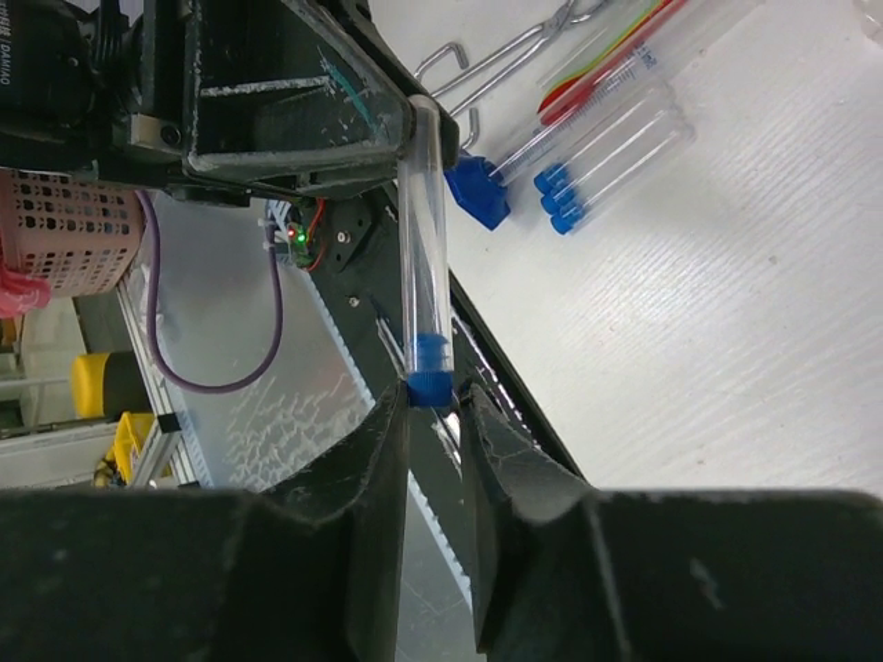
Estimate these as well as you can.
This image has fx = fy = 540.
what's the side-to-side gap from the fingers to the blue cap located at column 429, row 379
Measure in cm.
Left: 0.1 cm.

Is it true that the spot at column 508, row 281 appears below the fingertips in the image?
No.

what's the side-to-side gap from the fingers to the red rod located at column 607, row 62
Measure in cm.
Right: 9.2 cm.

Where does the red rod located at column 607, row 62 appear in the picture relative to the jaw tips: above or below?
Above.

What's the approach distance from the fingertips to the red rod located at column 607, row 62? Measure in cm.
~21.1 cm.

